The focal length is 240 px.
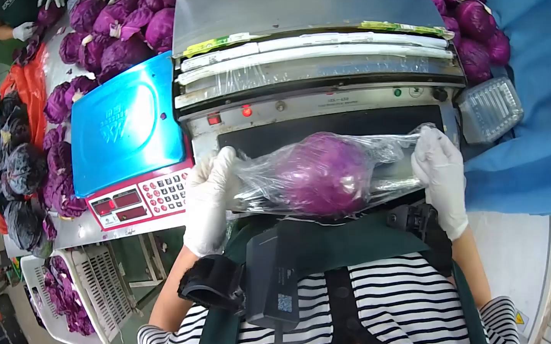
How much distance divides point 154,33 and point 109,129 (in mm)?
209

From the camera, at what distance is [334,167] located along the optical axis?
0.245m

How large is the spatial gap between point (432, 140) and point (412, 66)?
0.525ft

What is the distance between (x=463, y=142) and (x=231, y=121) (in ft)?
1.728

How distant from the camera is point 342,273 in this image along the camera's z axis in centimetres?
17.8

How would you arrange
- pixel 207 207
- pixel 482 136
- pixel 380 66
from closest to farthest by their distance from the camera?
pixel 207 207
pixel 380 66
pixel 482 136

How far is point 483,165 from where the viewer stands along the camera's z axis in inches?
14.63

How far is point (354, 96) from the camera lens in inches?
13.76

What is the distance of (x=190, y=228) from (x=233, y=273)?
0.109m

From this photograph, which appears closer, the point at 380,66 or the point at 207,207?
the point at 207,207

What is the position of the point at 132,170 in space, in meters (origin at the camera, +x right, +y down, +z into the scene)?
(-0.264, -0.008, 0.379)

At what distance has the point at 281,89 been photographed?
1.034 feet

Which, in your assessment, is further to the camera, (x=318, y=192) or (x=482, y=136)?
(x=482, y=136)

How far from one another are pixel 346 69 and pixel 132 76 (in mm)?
382

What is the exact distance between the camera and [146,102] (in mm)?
365

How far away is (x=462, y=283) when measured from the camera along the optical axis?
0.140 metres

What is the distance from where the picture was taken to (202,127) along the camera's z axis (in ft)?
1.193

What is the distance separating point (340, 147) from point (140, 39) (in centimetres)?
48.8

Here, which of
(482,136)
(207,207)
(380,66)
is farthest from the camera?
(482,136)

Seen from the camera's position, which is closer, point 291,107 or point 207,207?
point 207,207

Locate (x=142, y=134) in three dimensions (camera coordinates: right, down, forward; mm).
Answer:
(-236, -70, 368)

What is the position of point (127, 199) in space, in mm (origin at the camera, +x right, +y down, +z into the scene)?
(-302, 48, 409)

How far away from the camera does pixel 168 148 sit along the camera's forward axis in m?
0.370
